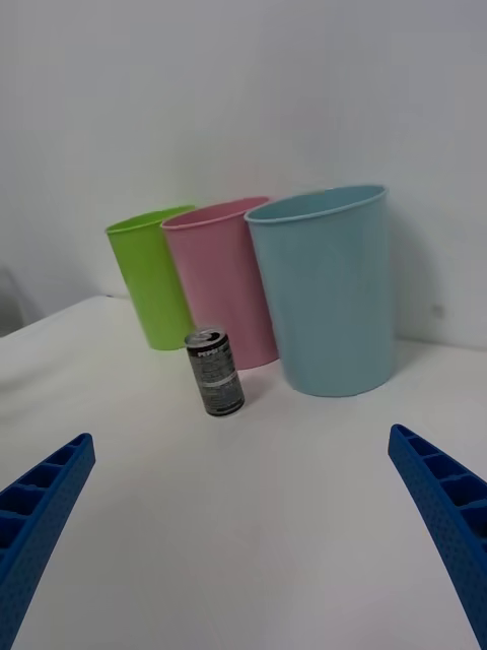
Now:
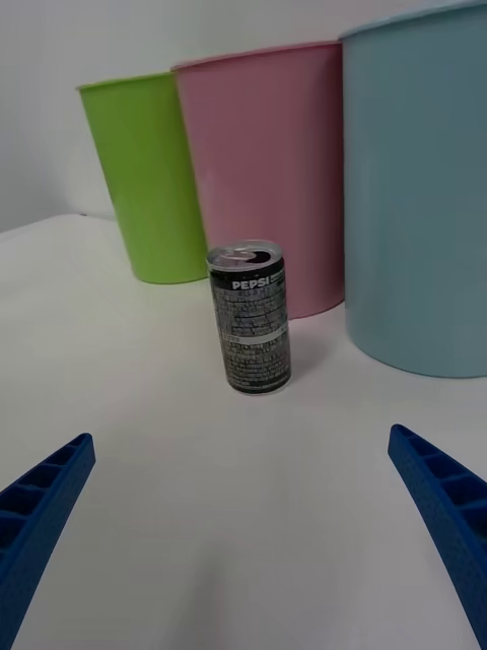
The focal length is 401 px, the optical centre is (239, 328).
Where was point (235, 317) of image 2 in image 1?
[202, 372]
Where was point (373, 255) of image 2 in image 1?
[281, 329]
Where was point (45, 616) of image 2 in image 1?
[109, 527]
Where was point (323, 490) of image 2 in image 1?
[250, 462]
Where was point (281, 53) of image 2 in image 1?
[218, 222]
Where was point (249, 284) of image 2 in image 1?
[206, 353]
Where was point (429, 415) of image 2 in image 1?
[317, 420]
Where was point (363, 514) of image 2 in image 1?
[268, 471]
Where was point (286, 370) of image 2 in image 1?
[239, 400]
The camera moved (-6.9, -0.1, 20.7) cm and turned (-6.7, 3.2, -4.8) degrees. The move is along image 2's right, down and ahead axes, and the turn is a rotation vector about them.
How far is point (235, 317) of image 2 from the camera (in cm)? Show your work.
Match in image 1: (202, 372)
Lens distortion: small
Corrected for the turn = (202, 372) rotated by (6.7, -3.2, 4.8) degrees = (178, 321)
Disparity in x = 178 − 235 = -57 px
Pixels from centre = 178 − 239 = -61 px
Depth = (focal length × move right − pixels from centre × move ahead) ÷ disparity = (401 × (-6.9) − (-61) × 20.7) ÷ (-57) = (-2766.9 − (-1262.7)) ÷ (-57) = -1504.2 ÷ (-57) = 26.4 cm
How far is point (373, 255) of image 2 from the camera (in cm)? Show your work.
Match in image 1: (281, 329)
Lens distortion: small
Corrected for the turn = (281, 329) rotated by (6.7, -3.2, 4.8) degrees = (260, 285)
Disparity in x = 260 − 373 = -113 px
Pixels from centre = 260 − 239 = 21 px
Depth = (focal length × move right − pixels from centre × move ahead) ÷ disparity = (401 × (-6.9) − 21 × 20.7) ÷ (-113) = (-2766.9 − 434.7) ÷ (-113) = -3201.6 ÷ (-113) = 28.3 cm
